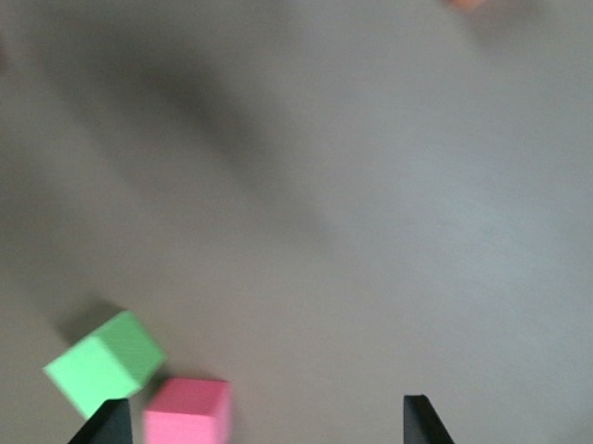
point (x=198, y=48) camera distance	39.5 cm
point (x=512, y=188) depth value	38.9 cm
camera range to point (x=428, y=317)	41.4 cm
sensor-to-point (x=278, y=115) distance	39.8 cm
